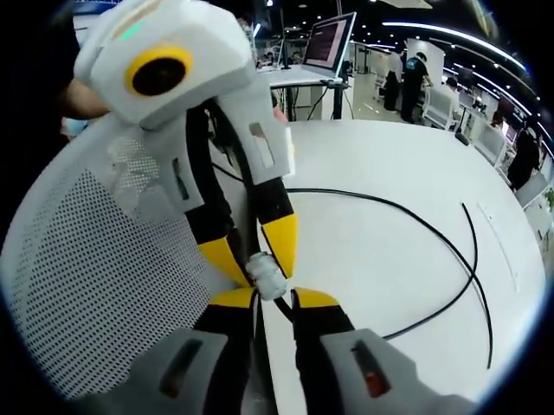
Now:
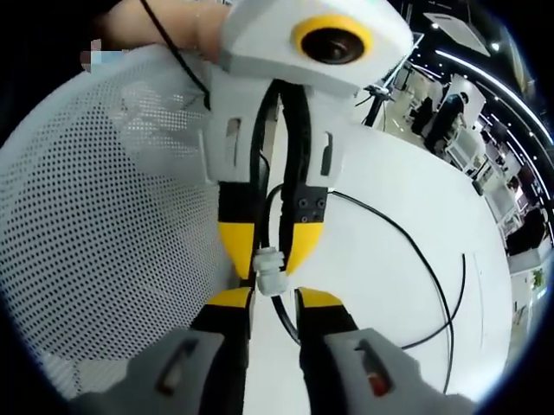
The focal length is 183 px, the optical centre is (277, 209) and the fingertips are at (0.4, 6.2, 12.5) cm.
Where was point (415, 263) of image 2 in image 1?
[417, 230]
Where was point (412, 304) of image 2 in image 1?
[427, 270]
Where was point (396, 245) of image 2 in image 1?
[393, 219]
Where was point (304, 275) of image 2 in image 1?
[305, 271]
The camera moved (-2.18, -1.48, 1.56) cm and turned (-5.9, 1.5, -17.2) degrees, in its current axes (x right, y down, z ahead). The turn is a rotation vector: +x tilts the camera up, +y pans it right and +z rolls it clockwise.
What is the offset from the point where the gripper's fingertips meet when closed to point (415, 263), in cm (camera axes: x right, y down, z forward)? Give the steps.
In image 1: (417, 230)
Lens distortion: too large to triangulate
Depth by eye ~ 23.6 cm
Right of the camera ~ 23.3 cm
Down from the camera ~ 9.1 cm
From the fingertips = (right, down, depth) - fingertips = (23.3, 9.1, 23.6) - (0.4, 6.2, 12.5) = (22.9, 2.9, 11.1) cm
Between the fingers? no
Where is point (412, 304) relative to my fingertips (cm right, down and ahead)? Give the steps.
In image 1: (427, 270)
Lens distortion: too large to triangulate
Depth by eye ~ 19.3 cm
Right of the camera ~ 20.5 cm
Down from the camera ~ 14.5 cm
From the fingertips = (right, down, depth) - fingertips = (20.5, 14.5, 19.3) - (0.4, 6.2, 12.5) = (20.1, 8.3, 6.8) cm
Between the fingers? no
